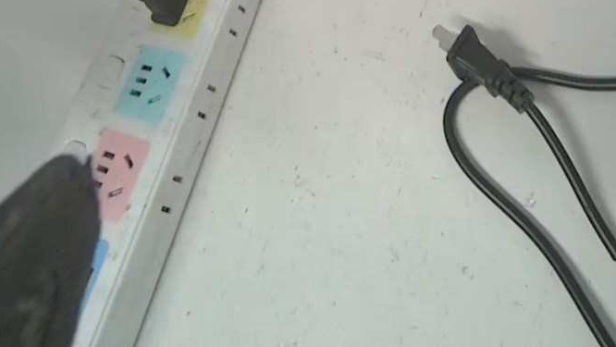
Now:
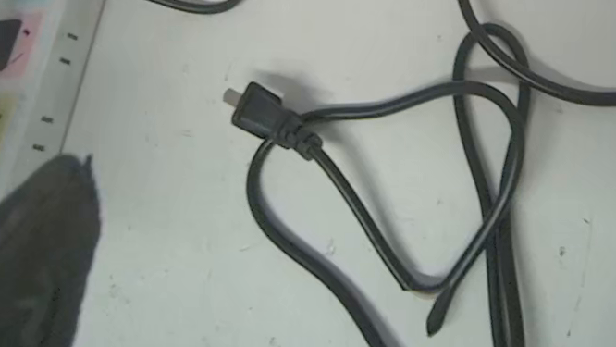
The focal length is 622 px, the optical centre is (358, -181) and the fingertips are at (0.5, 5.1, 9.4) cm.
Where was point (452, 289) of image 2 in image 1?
out of view
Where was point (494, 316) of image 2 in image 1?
out of view
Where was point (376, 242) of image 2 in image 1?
[588, 209]
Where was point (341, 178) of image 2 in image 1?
[554, 138]
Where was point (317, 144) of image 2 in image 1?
[530, 100]
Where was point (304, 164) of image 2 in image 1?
[512, 115]
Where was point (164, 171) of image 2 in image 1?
[353, 85]
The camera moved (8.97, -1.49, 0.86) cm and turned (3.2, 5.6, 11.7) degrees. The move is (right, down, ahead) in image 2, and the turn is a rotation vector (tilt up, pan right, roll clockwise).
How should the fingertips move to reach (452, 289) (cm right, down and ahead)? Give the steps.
Match in image 1: out of view, so can't triangulate
Depth ≈ 22.4 cm
Right of the camera ≈ 3.3 cm
Down from the camera ≈ 15.8 cm
From the fingertips = (right, down, depth) - fingertips = (3.3, 15.8, 22.4) - (0.5, 5.1, 9.4) = (2.8, 10.7, 13.0) cm
Would the fingertips close on that exact spot? no
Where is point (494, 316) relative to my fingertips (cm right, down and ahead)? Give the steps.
Match in image 1: out of view, so can't triangulate
Depth ≈ 21.7 cm
Right of the camera ≈ 4.7 cm
Down from the camera ≈ 16.2 cm
From the fingertips = (right, down, depth) - fingertips = (4.7, 16.2, 21.7) - (0.5, 5.1, 9.4) = (4.2, 11.1, 12.3) cm
Would the fingertips close on that exact spot? no
